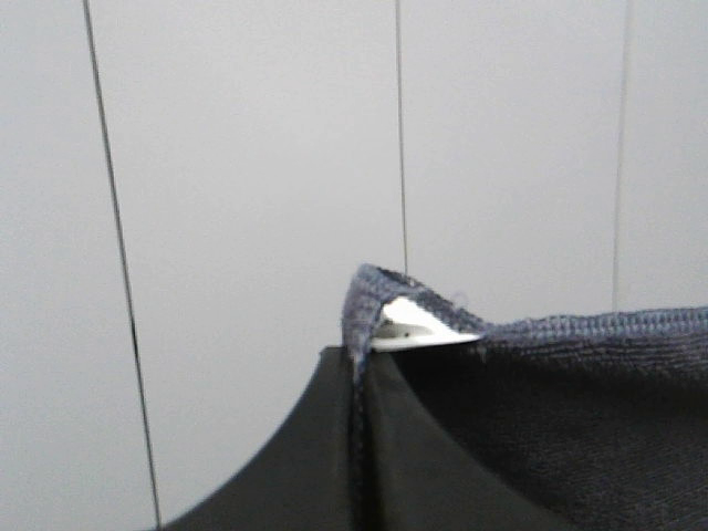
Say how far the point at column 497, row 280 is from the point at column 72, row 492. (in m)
0.705
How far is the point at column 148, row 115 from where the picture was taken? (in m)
0.701
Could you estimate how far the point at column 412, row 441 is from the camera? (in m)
0.080
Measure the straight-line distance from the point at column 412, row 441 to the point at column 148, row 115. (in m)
0.703
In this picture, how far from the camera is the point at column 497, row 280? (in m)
0.919
